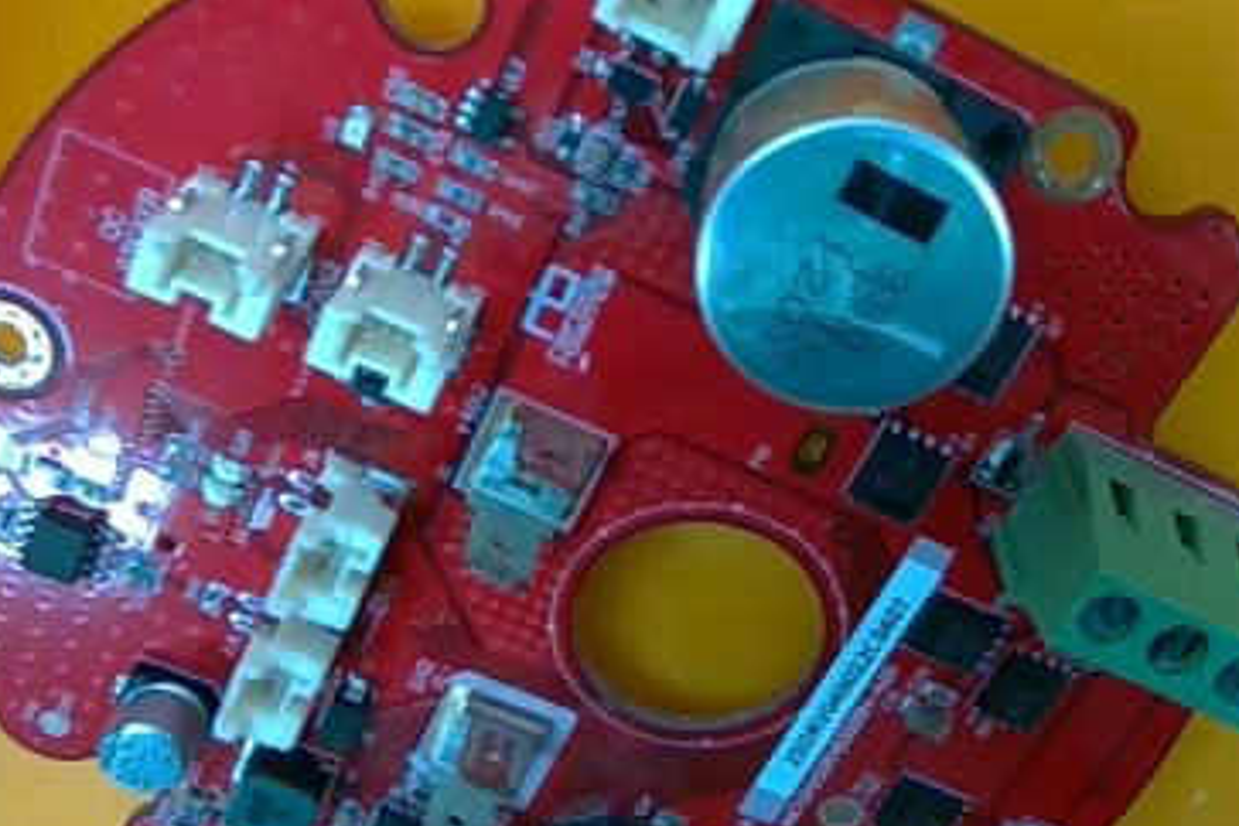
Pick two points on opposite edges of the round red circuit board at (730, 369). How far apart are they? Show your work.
Actual size ~ 8.3 cm
Edges: (106, 779), (1123, 113)
Apparent size = sqrt((1123 - 106)**2 + (779 - 113)**2) = 1216 px
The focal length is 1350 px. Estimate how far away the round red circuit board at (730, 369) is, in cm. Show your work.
Distance from the camera = focal length * actual size / apparent size = 1350 * 8.3 / 1216 = 9.2 cm
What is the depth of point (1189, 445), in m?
0.095
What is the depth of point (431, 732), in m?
0.099
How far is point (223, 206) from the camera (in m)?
0.081
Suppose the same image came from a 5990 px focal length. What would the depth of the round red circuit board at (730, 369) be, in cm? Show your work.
Distance from the camera = focal length * actual size / apparent size = 5990 * 8.3 / 1216 = 40.9 cm
